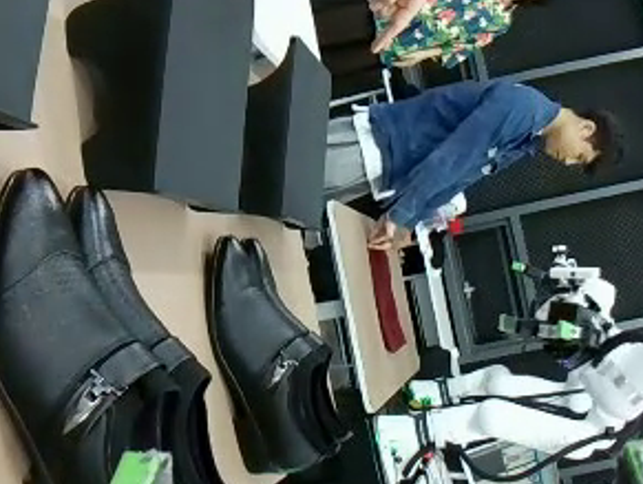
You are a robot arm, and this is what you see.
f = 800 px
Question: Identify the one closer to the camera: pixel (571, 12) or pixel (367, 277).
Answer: pixel (367, 277)

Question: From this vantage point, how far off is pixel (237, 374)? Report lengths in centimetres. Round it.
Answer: 85 centimetres

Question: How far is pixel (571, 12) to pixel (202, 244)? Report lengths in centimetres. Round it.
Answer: 467 centimetres

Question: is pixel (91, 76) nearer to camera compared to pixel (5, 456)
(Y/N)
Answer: N

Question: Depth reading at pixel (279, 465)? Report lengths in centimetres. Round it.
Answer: 85 centimetres

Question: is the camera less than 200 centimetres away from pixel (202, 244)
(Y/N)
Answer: Y

